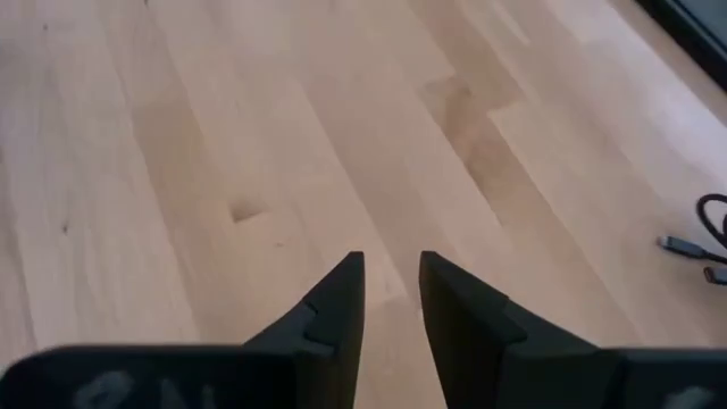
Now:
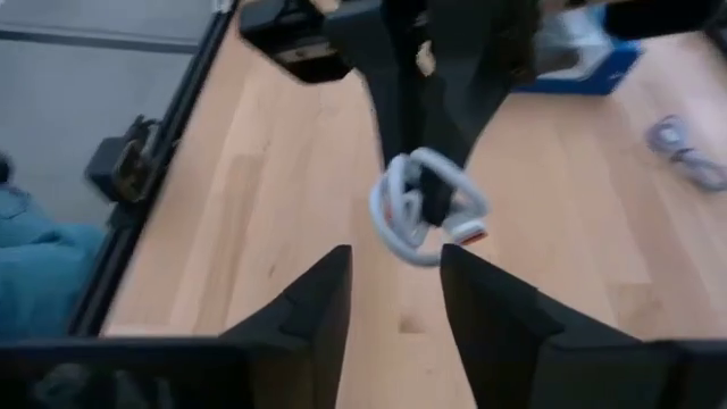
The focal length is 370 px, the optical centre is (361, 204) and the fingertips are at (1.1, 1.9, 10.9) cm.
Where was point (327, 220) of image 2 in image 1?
[102, 143]
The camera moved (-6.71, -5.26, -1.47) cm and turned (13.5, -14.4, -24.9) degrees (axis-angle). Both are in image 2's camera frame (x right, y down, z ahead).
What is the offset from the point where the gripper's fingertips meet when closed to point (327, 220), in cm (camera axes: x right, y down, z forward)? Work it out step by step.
Match in image 1: (102, 143)
Lens distortion: small
Corrected for the turn = (102, 143) rotated by (-13.5, 14.4, 24.9) degrees = (250, 161)
Shift in x = 250 − 327 = -77 px
Pixels from centre = 250 − 361 = -111 px
Depth = (focal length × move right − pixels from centre × move ahead) ÷ shift = (370 × (-6.71) − (-111) × (-1.47)) ÷ (-77) = (-2482.7 − 163.17) ÷ (-77) = -2645.87 ÷ (-77) = 34.4 cm
Right of the camera = (x − centre x) × depth ÷ focal length = (327 − 361) × 34.4 ÷ 370 = -3.2 cm
Down from the camera = (y − centre y) × depth ÷ focal length = (220 − 204) × 34.4 ÷ 370 = 1.5 cm
From the fingertips = (right, down, depth) − fingertips = (-3.2, 1.5, 34.4) − (1.1, 1.9, 10.9) = (-4.3, -0.4, 23.5) cm
Between the fingers? no
